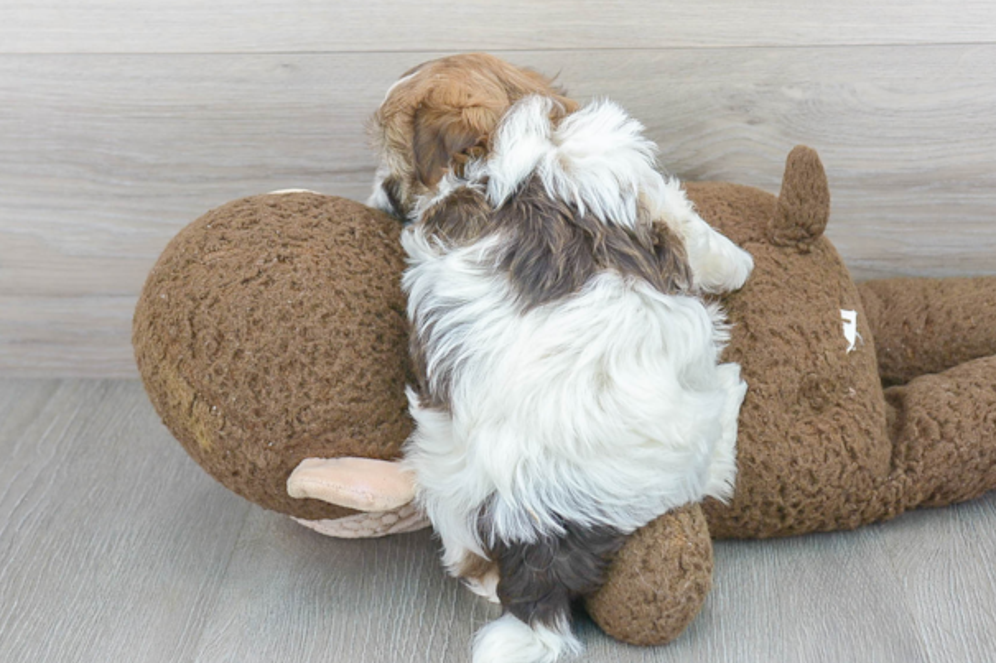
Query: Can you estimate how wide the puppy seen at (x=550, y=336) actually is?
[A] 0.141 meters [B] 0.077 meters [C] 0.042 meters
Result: A
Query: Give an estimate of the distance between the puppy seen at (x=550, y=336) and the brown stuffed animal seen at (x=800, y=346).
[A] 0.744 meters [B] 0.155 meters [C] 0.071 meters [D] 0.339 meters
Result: B
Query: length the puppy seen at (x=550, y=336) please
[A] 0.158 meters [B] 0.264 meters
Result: B
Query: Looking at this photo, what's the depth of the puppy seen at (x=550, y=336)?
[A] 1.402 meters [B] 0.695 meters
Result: B
